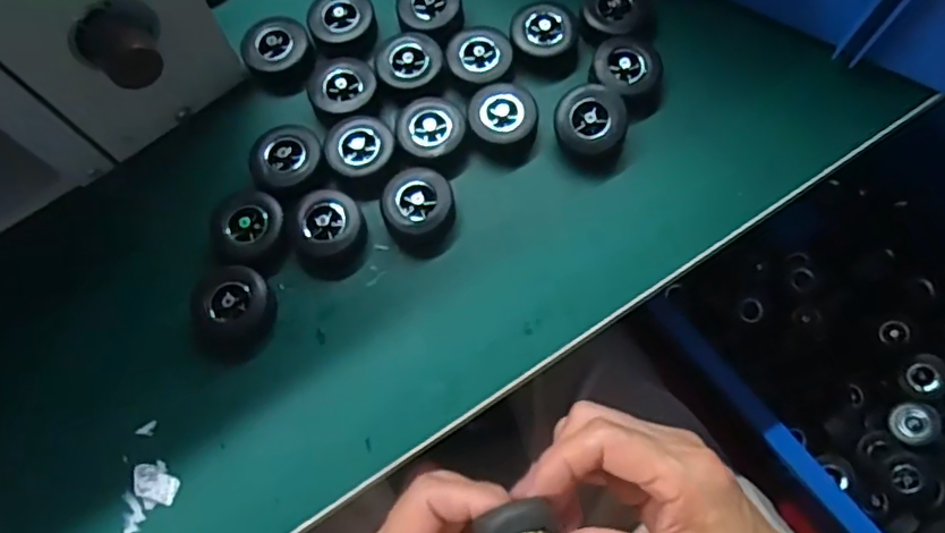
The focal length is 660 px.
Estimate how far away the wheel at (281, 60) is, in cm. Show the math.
Endpoints: (278, 16), (278, 94)
Physical size ≈ 4.4 cm
Size in pixels = 94 − 16 = 78 px
Distance = focal length × physical size ÷ size in pixels = 660 × 4.4 ÷ 78 = 37.2 cm
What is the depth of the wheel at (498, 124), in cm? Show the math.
Endpoints: (502, 83), (502, 163)
Physical size ≈ 4.3 cm
Size in pixels = 163 − 83 = 80 px
Distance = focal length × physical size ÷ size in pixels = 660 × 4.3 ÷ 80 = 35.5 cm
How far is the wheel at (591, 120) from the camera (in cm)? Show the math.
Endpoints: (596, 83), (596, 167)
Physical size ≈ 4.4 cm
Size in pixels = 167 − 83 = 84 px
Distance = focal length × physical size ÷ size in pixels = 660 × 4.4 ÷ 84 = 34.6 cm
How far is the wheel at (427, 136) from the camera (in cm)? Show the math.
Endpoints: (396, 132), (466, 132)
Physical size ≈ 3.7 cm
Size in pixels = 466 − 396 = 70 px
Distance = focal length × physical size ÷ size in pixels = 660 × 3.7 ÷ 70 = 34.9 cm
